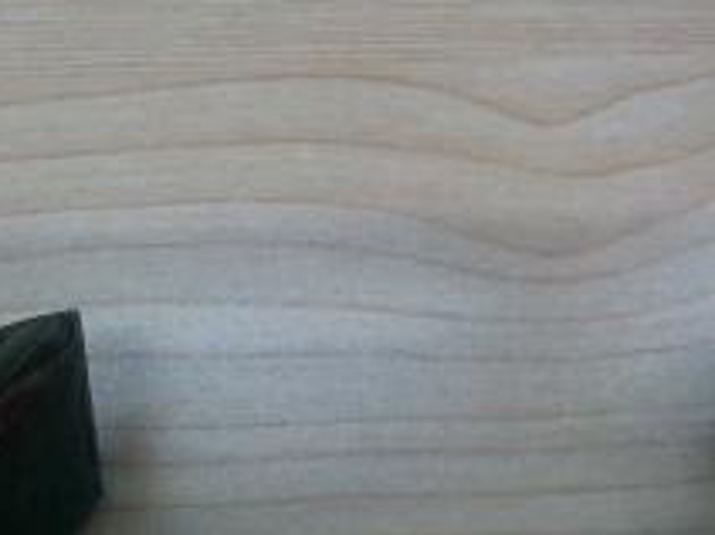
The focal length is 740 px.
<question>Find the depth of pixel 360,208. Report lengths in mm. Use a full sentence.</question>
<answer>Pixel 360,208 sits 149 mm from the camera.</answer>
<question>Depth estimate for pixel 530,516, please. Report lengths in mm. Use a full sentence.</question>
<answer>The distance between the lens and pixel 530,516 is 125 mm.</answer>
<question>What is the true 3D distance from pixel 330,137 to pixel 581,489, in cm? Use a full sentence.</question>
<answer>Pixel 581,489 lies at a distance from pixel 330,137 of about 8.5 cm.</answer>
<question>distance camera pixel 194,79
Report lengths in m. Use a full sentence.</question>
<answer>Pixel 194,79 has a depth from the camera of 0.161 m.</answer>
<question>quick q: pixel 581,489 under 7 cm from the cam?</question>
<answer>No.</answer>
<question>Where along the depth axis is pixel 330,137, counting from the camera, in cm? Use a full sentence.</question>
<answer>Looking through the camera, pixel 330,137 is about 15.6 cm away.</answer>
